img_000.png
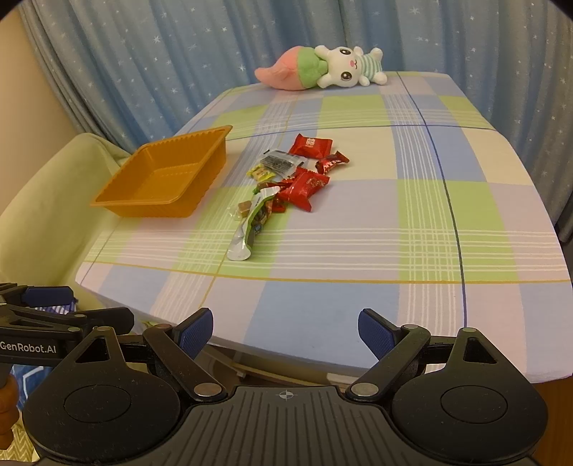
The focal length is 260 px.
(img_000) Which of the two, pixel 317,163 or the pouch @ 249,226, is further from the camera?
pixel 317,163
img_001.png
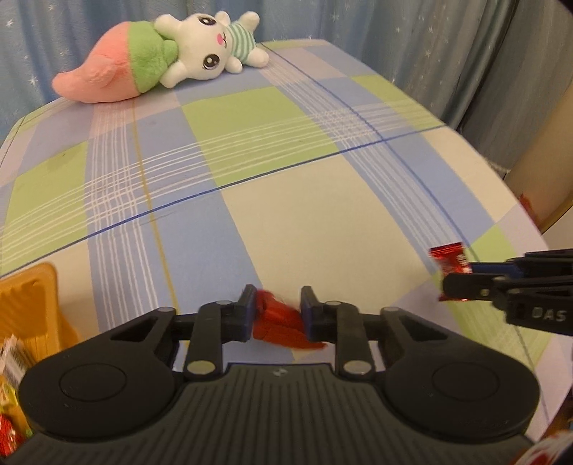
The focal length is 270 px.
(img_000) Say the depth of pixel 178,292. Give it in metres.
0.328
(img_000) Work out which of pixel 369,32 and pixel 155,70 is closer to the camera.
pixel 369,32
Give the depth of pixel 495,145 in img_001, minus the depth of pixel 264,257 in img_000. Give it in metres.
0.542
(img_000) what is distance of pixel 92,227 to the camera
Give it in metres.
1.128
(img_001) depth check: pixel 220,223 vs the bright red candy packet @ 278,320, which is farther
pixel 220,223
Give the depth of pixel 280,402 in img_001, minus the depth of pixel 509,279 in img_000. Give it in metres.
-0.169
